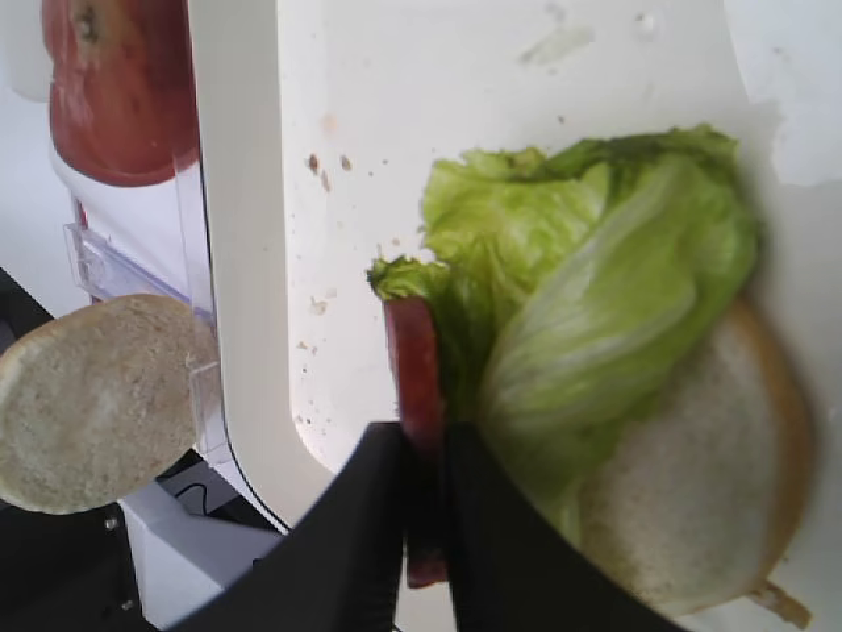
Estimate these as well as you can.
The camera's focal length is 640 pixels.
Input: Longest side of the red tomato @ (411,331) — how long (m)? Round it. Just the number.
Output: 0.03
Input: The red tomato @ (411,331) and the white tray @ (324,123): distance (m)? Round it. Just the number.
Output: 0.10
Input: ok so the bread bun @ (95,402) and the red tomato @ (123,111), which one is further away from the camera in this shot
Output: bread bun
